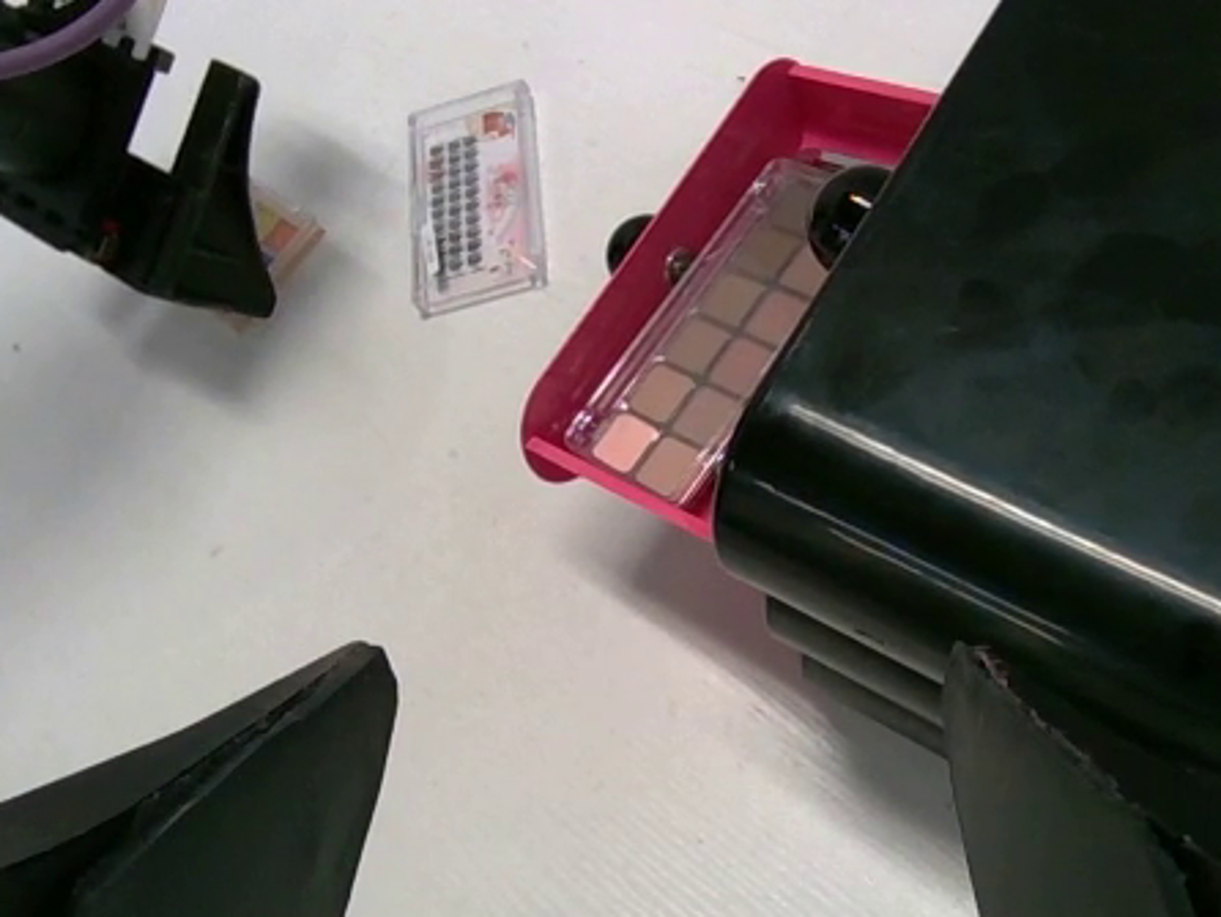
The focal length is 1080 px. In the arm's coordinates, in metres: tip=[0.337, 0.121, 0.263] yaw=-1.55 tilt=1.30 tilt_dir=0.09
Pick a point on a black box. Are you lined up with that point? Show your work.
Black box: at (1208, 346)
Where the gripper would land if lowered vertically: (865, 876)
Offset right in the image ≈ 0.093 m
Offset up in the image ≈ 0.079 m
Image right, in the arm's axes = (cos(yaw), sin(yaw)) = (cos(-1.55), sin(-1.55)) = (0.021, -1.000)
Image up, in the arm's axes = (-sin(yaw), cos(yaw)) = (1.000, 0.021)
Move = offset right × image right + offset up × image up = 0.093 × (0.021, -1.000) + 0.079 × (1.000, 0.021) = (0.081, -0.091) m
Target = tip + move = (0.337, 0.121) + (0.081, -0.091) = (0.418, 0.030) m
Length of the move = √(0.081² + (-0.091)²) = 0.122 m
Lined up (within 0.02 m)? 0.122 ≥ 0.02, so no
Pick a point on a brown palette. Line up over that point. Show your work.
Brown palette: at (699, 368)
Where the gripper would land if lowered vertically: (865, 876)
Offset right in the image ≈ -0.039 m
Offset up in the image ≈ 0.157 m
Image right, in the arm's axes = (cos(yaw), sin(yaw)) = (cos(-1.55), sin(-1.55)) = (0.021, -1.000)
Image up, in the arm's axes = (-sin(yaw), cos(yaw)) = (1.000, 0.021)
Move = offset right × image right + offset up × image up = -0.039 × (0.021, -1.000) + 0.157 × (1.000, 0.021) = (0.156, 0.042) m
Target = tip + move = (0.337, 0.121) + (0.156, 0.042) = (0.493, 0.163) m
Length of the move = √(0.156² + 0.042²) = 0.162 m
Lined up before the move (within 0.02 m)? 0.162 ≥ 0.02, so no
